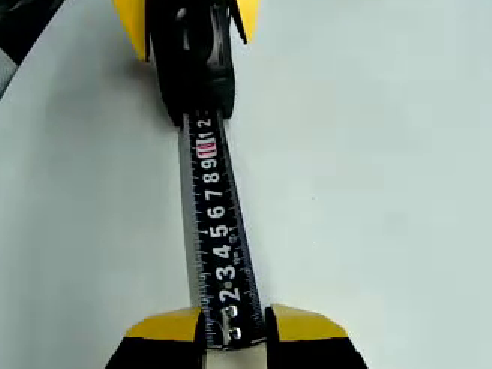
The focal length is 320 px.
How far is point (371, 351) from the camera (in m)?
0.111
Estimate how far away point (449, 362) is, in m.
0.100
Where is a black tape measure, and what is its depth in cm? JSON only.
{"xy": [231, 305], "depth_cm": 11.7}
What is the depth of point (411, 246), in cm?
14.1
